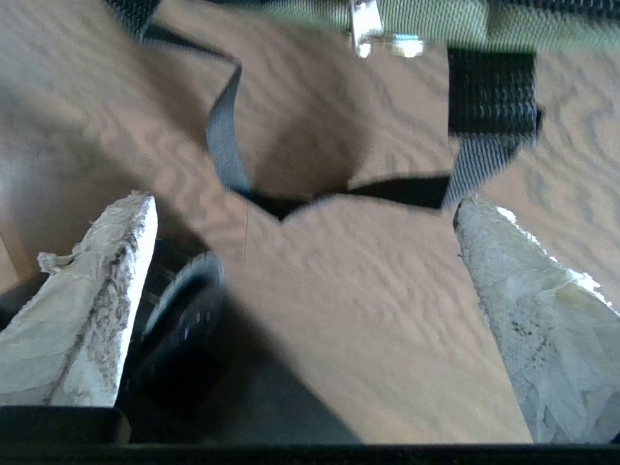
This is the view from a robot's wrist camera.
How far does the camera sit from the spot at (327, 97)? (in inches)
11.6
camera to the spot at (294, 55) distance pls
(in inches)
11.3
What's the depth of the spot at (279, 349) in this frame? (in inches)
18.8
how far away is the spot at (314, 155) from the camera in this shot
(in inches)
12.7
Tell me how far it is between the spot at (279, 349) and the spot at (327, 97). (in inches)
11.7
